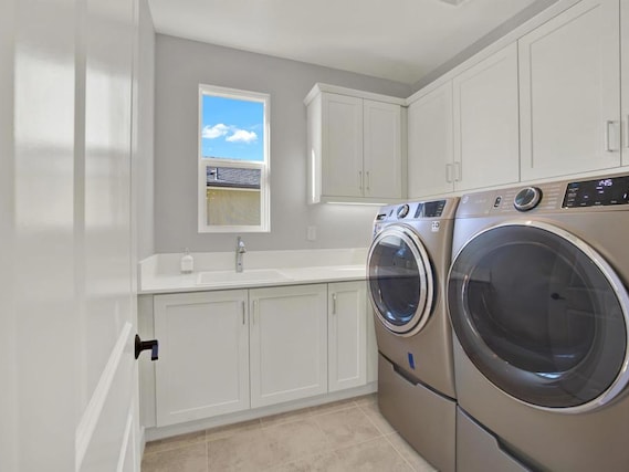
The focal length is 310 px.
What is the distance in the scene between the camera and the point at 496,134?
188 cm

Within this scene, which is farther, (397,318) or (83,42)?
(397,318)

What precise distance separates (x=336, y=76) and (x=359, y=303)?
201cm

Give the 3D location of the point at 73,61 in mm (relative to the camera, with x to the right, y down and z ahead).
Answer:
(-248, -180, 321)

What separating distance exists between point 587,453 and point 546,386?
19cm

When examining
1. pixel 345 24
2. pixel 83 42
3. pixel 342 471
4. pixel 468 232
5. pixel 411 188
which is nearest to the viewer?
pixel 83 42

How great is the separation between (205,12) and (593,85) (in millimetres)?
2277

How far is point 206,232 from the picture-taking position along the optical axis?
242 centimetres

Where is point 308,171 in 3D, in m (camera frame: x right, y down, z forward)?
(-0.04, -0.56, 2.66)

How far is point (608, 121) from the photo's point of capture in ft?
4.42

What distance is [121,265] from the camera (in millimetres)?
583

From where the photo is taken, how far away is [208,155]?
247 centimetres

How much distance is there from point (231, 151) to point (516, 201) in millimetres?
2097

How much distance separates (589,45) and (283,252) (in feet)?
7.25

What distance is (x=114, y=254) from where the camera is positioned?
20.7 inches

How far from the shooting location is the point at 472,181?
6.71 feet

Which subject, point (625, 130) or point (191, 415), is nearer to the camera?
point (625, 130)

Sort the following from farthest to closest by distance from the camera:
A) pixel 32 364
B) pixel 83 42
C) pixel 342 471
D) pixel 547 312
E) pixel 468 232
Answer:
pixel 342 471 > pixel 468 232 > pixel 547 312 > pixel 83 42 > pixel 32 364

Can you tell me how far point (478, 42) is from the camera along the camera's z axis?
234 cm

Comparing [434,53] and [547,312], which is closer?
[547,312]

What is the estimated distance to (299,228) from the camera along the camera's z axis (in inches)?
105

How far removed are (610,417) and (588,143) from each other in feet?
3.94

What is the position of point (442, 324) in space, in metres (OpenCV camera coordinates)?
(0.60, 0.41, 1.41)
